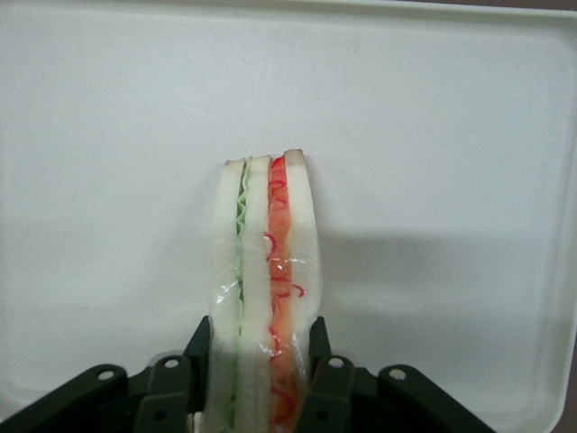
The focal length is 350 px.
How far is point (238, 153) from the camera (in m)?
0.209
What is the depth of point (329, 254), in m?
0.217
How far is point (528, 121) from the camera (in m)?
0.207
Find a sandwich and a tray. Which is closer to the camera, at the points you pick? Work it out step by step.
Sandwich: pixel (266, 289), depth ≈ 15.0 cm
Tray: pixel (109, 179), depth ≈ 21.1 cm
Compare the depths: 15.0 < 21.1
Closer to the camera: sandwich
